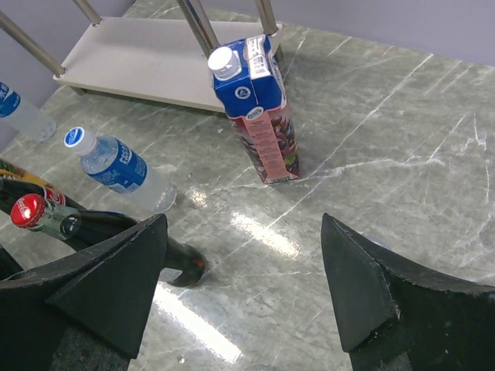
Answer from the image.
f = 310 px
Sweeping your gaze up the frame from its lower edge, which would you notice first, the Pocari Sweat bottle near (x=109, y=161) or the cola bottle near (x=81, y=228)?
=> the cola bottle
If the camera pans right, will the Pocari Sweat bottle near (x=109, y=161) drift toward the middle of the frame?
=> no
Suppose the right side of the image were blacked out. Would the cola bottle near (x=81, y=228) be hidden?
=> no
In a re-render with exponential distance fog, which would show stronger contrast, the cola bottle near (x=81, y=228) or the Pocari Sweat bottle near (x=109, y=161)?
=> the cola bottle
